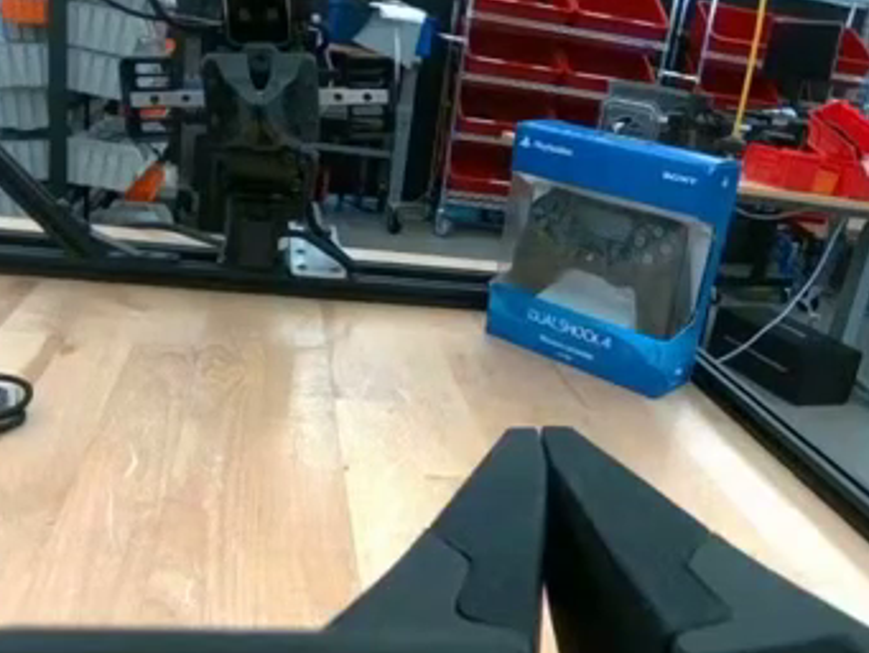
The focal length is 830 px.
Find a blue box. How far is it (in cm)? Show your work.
Pixel: (623, 200)
Edge pixels: (578, 365), (631, 142)
Apparent size = sqrt((631 - 578)**2 + (365 - 142)**2) = 229 px
Real size ~ 17.4 cm
Depth = focal length * real size / apparent size = 830 * 17.4 / 229 = 63.1 cm
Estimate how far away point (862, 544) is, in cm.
46.1
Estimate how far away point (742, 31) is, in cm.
377.0
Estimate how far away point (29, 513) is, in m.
0.38
